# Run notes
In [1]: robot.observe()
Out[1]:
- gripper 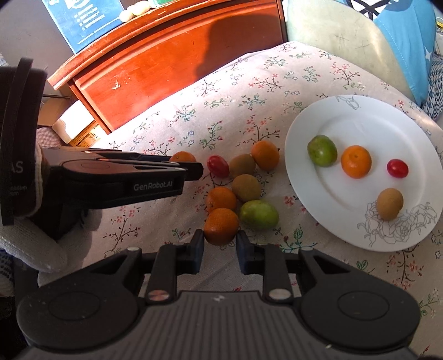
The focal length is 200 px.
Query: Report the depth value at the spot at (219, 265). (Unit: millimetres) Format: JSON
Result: {"value_mm": 174}
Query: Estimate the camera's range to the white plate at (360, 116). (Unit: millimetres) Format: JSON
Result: {"value_mm": 203}
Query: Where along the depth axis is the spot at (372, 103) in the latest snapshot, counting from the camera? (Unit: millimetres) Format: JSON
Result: {"value_mm": 199}
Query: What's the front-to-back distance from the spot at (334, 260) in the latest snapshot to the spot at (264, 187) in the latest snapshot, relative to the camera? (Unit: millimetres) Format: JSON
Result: {"value_mm": 132}
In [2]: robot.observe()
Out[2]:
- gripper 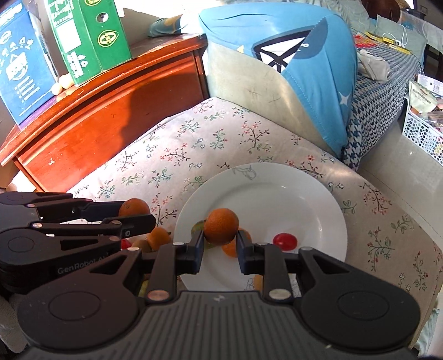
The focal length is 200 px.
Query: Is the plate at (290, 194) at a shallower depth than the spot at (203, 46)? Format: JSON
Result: {"value": true}
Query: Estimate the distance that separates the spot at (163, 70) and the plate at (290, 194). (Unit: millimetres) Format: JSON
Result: {"value_mm": 332}
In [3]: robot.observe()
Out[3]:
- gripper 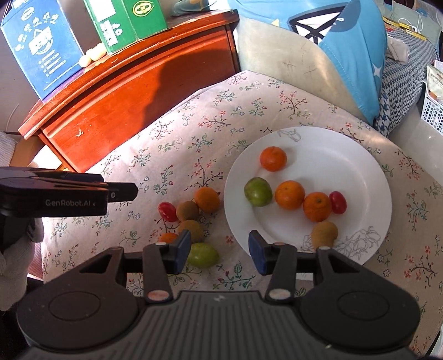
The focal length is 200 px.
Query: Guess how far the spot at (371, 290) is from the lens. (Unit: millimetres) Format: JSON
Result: {"value_mm": 48}
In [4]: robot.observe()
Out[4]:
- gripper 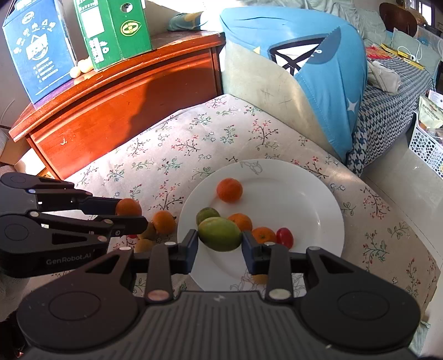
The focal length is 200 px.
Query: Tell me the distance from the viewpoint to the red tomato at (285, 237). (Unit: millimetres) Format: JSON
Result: {"value_mm": 211}
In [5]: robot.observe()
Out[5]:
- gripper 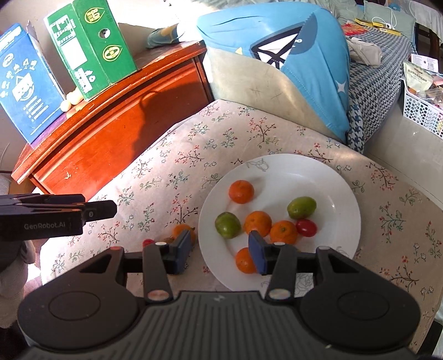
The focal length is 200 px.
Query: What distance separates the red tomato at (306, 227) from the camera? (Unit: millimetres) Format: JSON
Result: {"value_mm": 209}
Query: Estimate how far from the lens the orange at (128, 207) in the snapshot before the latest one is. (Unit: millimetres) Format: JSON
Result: {"value_mm": 184}
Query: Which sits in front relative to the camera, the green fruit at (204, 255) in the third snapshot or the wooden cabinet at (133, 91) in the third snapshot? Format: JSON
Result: {"value": "green fruit"}
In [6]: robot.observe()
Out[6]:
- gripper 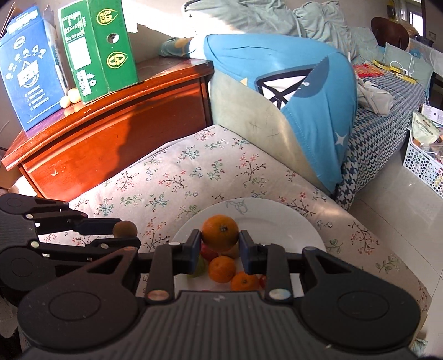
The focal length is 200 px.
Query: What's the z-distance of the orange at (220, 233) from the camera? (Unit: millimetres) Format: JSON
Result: {"value_mm": 137}
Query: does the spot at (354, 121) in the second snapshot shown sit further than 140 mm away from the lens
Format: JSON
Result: {"value": true}
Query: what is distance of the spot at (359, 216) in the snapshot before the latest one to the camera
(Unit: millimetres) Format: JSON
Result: {"value_mm": 198}
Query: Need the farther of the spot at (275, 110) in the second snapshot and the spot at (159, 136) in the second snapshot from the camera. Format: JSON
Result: {"value": "spot at (159, 136) in the second snapshot"}
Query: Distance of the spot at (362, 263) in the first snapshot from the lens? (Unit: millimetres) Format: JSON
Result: {"value_mm": 137}
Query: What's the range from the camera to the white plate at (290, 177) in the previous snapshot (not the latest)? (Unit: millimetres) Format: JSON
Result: {"value_mm": 272}
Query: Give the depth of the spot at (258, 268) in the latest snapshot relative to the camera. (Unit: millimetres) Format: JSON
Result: {"value_mm": 95}
